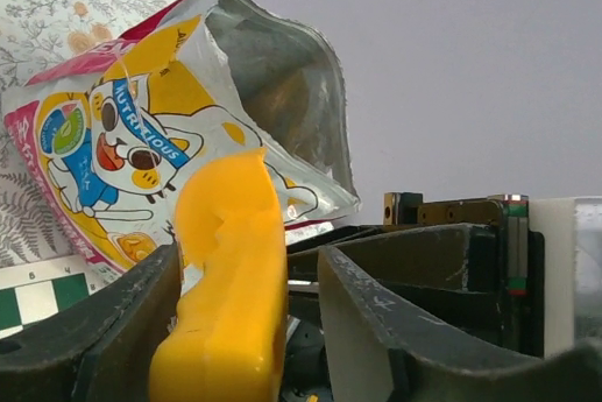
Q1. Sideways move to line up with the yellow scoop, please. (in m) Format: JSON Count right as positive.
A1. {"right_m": -0.005}

